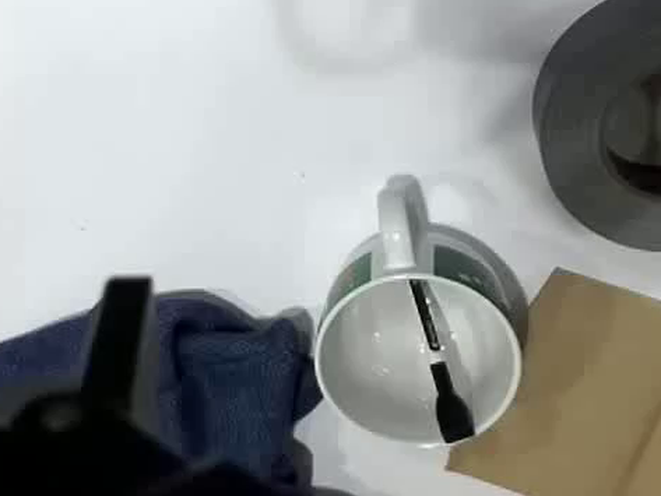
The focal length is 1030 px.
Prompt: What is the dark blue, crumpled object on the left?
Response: It looks like a piece of dark blue fabric, such as a cloth or towel.

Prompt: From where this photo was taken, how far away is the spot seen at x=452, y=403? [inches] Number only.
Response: 25.4

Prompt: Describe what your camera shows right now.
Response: A white mug with a slim black object in it sits on a white surface, with dark blue fabric to its left, a flat brown piece that looks like cardboard to its right, a grey roll that looks like tape at the upper right, and a dark gripper part at the lower left.

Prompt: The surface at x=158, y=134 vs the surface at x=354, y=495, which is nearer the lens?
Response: surface at x=158, y=134

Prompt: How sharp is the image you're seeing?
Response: Somewhat soft and blurry.

